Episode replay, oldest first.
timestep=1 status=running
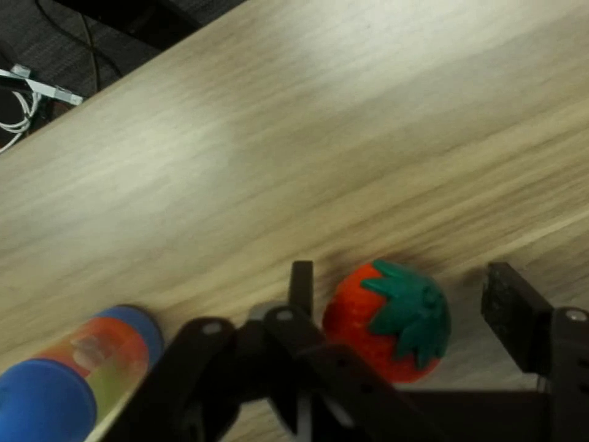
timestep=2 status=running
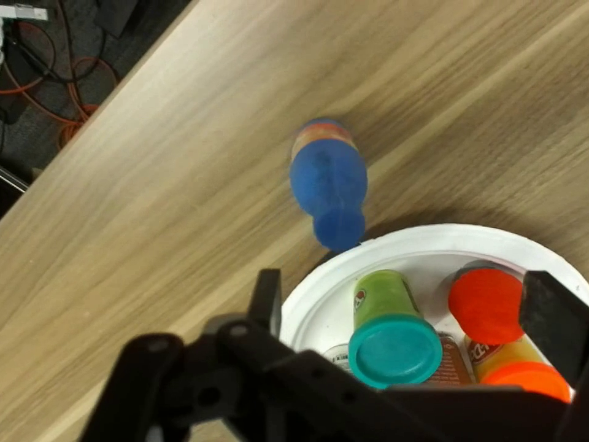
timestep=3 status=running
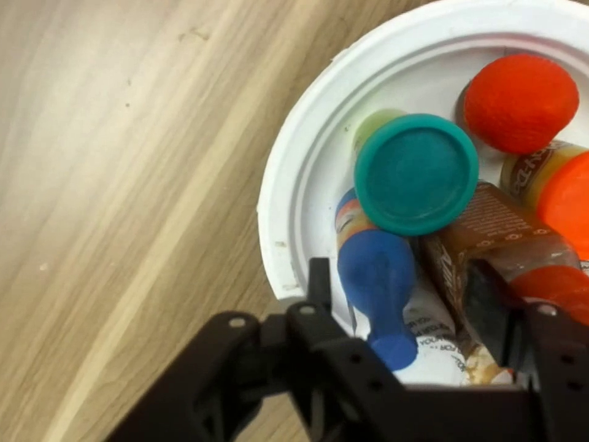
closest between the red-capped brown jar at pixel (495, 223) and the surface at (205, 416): surface at (205, 416)
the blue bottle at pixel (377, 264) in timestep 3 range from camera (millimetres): 179
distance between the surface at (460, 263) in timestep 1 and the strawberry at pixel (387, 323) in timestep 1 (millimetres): 48
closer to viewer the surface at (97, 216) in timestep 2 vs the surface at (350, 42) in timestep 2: surface at (350, 42) in timestep 2
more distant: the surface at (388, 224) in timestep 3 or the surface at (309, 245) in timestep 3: surface at (309, 245) in timestep 3
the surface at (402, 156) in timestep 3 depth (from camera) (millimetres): 179
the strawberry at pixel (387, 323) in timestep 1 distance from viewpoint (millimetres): 147
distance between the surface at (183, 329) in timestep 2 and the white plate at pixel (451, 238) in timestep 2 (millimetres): 186
